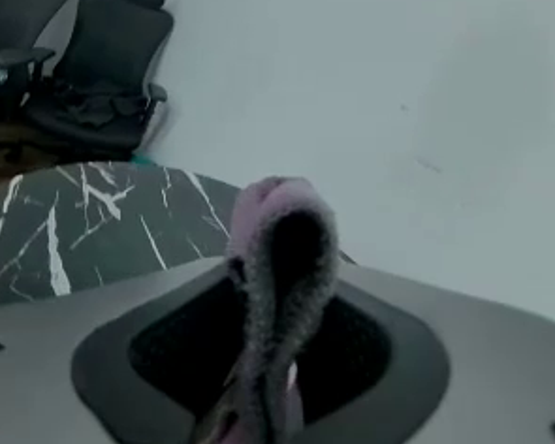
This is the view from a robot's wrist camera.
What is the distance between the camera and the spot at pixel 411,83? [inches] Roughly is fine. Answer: Estimated at 23 inches.
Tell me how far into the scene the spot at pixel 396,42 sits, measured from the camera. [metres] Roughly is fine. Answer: The depth is 0.57 metres.
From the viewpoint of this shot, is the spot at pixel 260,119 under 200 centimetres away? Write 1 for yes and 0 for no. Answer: 1
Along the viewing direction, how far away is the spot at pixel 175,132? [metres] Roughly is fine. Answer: Estimated at 1.20 metres.
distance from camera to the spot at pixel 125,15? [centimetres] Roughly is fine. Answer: I'd say 102 centimetres.
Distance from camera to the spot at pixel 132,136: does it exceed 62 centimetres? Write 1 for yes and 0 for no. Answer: 1
